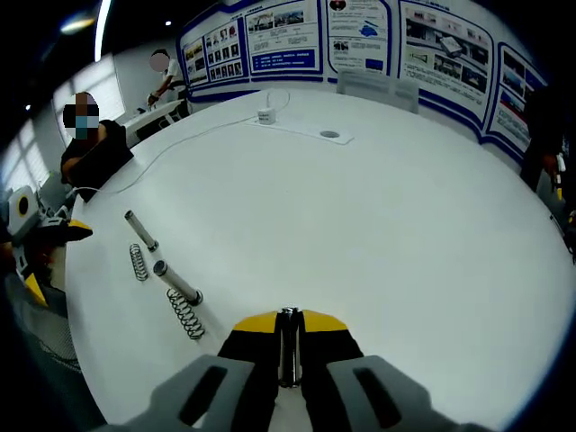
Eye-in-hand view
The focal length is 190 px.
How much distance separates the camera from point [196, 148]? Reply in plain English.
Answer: The depth is 14.6 inches.
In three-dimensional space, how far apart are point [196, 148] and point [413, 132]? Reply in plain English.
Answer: They're about 22.6 inches apart.
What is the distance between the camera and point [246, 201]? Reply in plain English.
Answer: Maybe 9.1 inches.
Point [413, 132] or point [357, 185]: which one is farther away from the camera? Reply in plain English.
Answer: Point [413, 132] is deeper.
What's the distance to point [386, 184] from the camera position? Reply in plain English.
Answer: Estimated at 9.6 inches.
